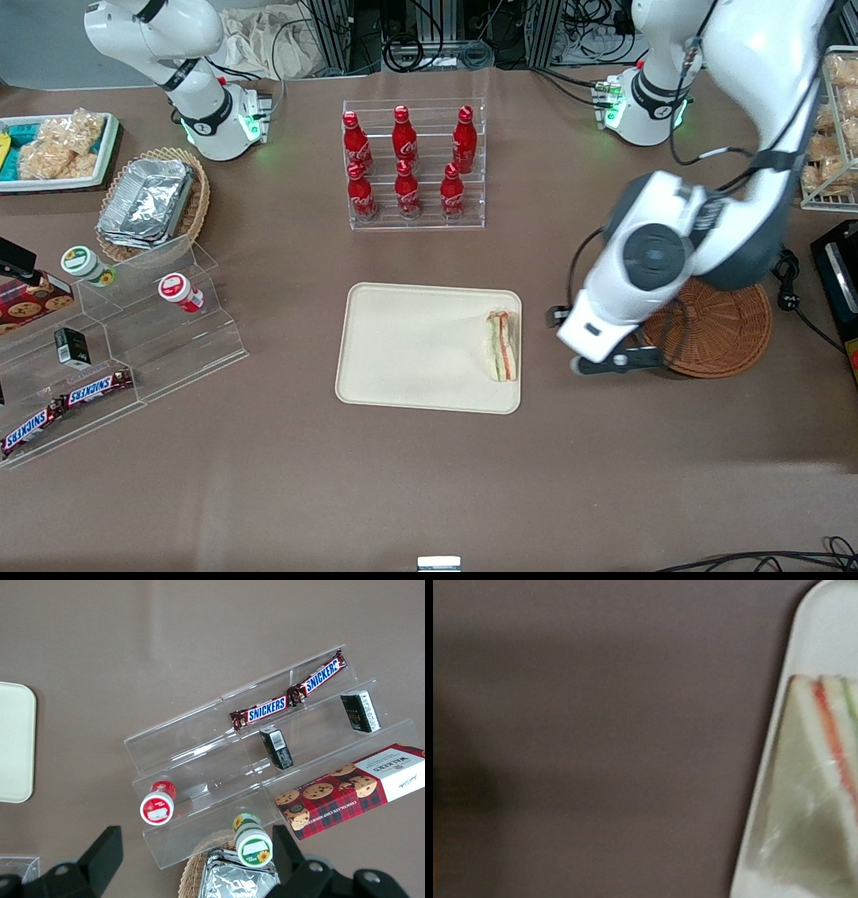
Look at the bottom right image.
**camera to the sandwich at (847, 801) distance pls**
304mm from the camera.

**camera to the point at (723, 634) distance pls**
348mm from the camera.

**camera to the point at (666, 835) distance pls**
386mm from the camera.

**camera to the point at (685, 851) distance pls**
389mm from the camera.

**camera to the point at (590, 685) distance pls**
359mm from the camera.

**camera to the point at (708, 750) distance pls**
369mm from the camera.

